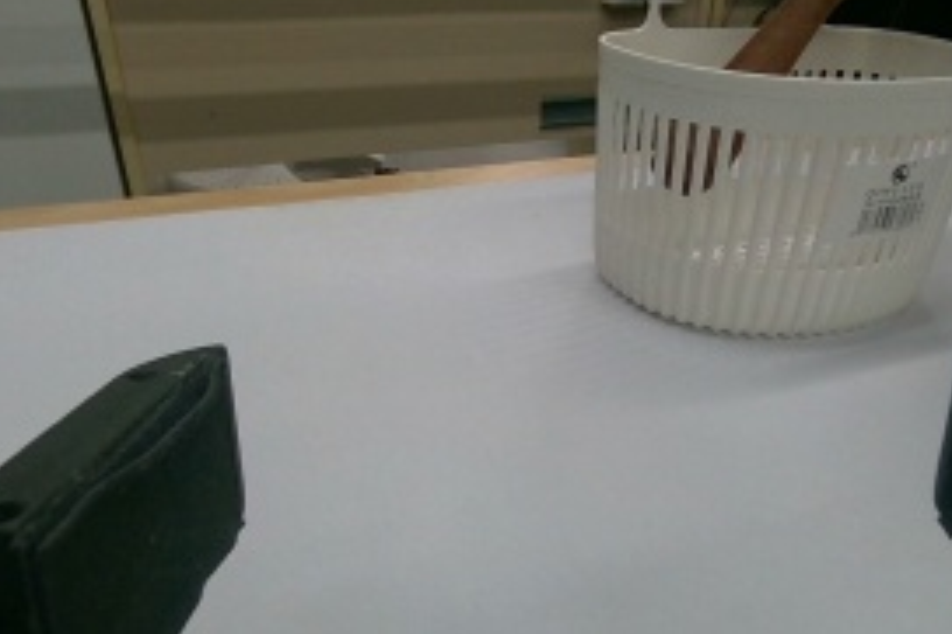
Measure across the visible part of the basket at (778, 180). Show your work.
Physical size: about 14.8 cm
Opposite edges: (599, 68), (935, 241)
Size in the image = sqrt((935 - 599)^2 + (241 - 68)^2) = 378 px
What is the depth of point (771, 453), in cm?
23.8
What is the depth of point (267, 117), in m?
1.384
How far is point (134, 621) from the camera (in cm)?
7.2
